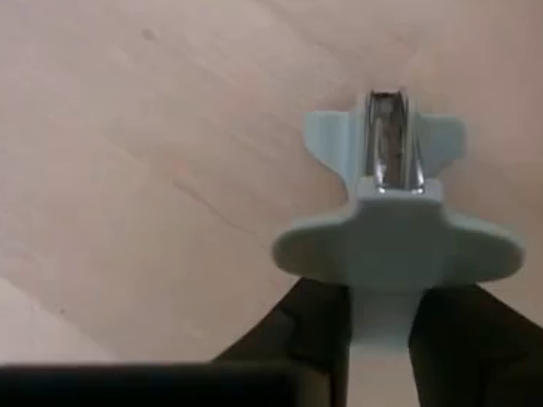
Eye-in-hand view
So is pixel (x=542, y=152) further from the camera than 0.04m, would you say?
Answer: yep
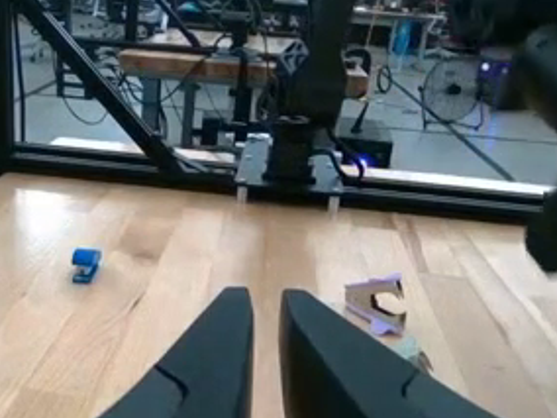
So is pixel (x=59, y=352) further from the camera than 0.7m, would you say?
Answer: nope
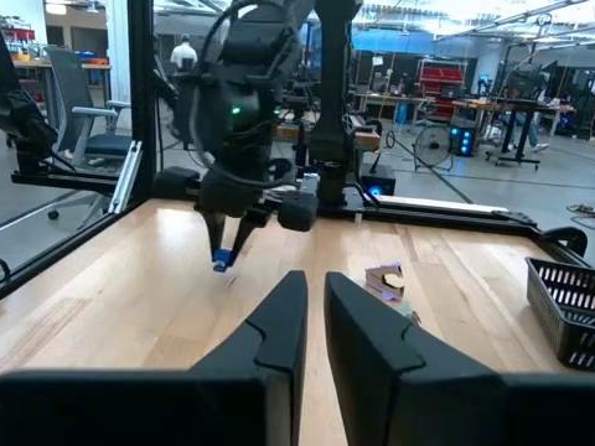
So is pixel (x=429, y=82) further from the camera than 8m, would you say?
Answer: nope
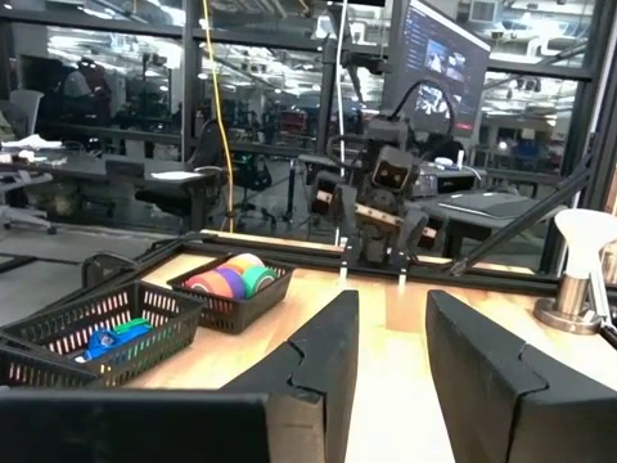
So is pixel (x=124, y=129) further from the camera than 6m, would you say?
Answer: nope
